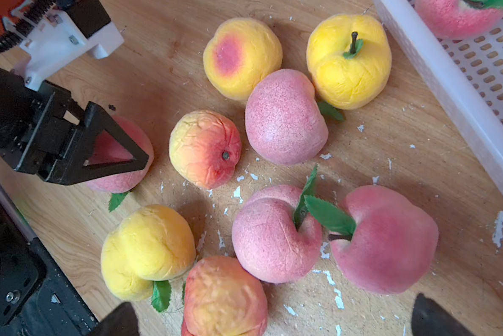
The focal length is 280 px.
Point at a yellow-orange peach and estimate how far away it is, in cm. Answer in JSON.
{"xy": [226, 301], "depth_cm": 21.5}
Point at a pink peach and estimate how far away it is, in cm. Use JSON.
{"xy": [277, 250], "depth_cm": 20.7}
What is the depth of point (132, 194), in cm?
33.9
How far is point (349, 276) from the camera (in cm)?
20.7
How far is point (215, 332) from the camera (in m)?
0.212
